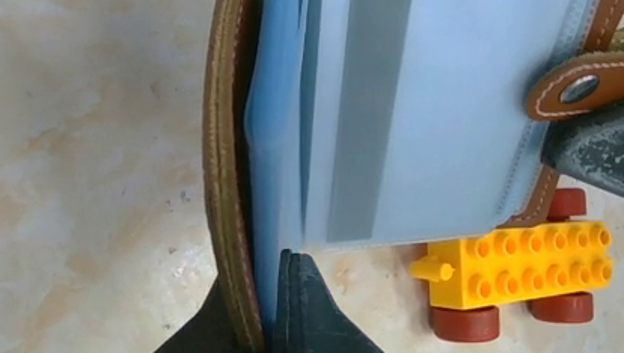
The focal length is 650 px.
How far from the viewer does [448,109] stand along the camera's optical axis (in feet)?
0.509

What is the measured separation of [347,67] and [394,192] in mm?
43

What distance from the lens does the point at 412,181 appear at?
0.553ft

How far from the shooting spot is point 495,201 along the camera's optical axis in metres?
0.182

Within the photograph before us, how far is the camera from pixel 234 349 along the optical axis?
0.306ft

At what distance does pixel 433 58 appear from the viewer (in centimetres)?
14.4

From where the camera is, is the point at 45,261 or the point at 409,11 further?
the point at 45,261

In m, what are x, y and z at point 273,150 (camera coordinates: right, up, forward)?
(-0.006, 0.004, 0.107)

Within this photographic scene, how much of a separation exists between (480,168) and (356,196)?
3.3cm

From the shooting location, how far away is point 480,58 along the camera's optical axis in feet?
0.483

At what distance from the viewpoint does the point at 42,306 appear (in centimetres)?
19.9

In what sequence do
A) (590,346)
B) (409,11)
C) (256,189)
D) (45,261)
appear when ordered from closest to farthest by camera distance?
(256,189) < (409,11) < (45,261) < (590,346)

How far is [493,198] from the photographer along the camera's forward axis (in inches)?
7.12

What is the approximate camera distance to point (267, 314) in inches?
4.09

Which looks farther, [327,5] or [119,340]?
[119,340]

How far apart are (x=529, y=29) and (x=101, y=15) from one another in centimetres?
14.0

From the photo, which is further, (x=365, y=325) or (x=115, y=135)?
(x=365, y=325)

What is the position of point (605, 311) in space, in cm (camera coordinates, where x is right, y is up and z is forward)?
(15.7, -7.3, 35.7)

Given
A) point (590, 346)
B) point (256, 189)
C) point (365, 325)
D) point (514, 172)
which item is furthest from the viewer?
point (590, 346)

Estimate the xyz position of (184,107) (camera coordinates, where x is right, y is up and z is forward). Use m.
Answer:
(-0.046, 0.024, 0.231)

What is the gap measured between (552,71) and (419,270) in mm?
133

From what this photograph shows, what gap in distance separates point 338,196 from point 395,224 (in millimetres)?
23

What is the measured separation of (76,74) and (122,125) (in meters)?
0.022
